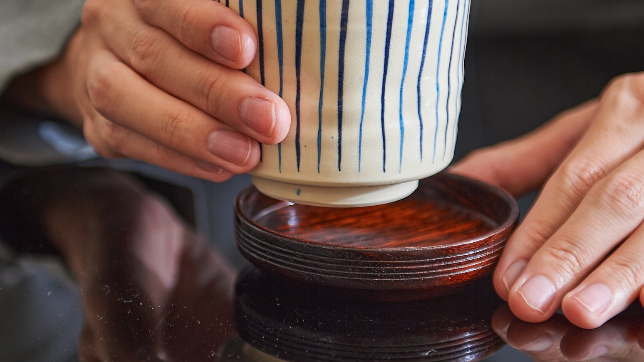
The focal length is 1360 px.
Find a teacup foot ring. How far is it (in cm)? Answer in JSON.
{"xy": [333, 193], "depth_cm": 45.1}
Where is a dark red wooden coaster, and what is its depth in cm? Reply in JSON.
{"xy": [382, 237], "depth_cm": 47.4}
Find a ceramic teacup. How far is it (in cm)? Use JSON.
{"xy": [351, 55], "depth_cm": 42.6}
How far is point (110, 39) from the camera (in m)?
0.52
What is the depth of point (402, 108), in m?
0.44
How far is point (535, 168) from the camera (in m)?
0.54
